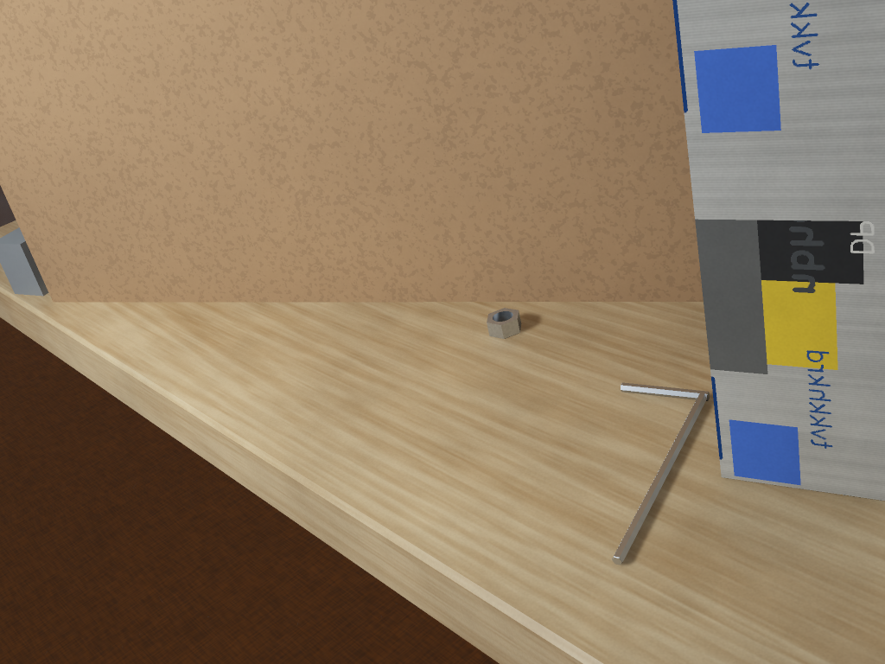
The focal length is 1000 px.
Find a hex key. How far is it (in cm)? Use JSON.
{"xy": [667, 461], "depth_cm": 31.4}
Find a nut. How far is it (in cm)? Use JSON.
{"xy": [504, 323], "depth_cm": 40.6}
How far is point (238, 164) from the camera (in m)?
0.455
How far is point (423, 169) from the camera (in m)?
0.419
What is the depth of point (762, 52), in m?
0.234
